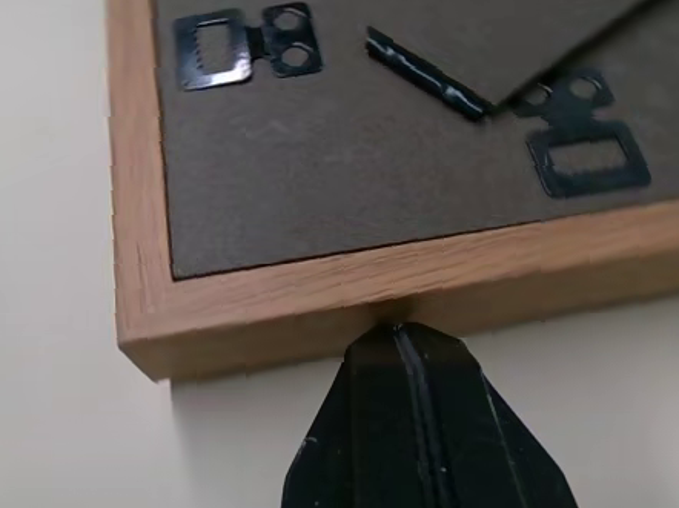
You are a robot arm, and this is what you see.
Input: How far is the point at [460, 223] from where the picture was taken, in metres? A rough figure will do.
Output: 0.09
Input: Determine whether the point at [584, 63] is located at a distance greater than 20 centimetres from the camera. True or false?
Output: False
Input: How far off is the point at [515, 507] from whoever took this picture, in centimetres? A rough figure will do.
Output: 6
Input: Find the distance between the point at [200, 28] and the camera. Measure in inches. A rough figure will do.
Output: 4
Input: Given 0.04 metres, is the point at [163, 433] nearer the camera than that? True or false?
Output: False
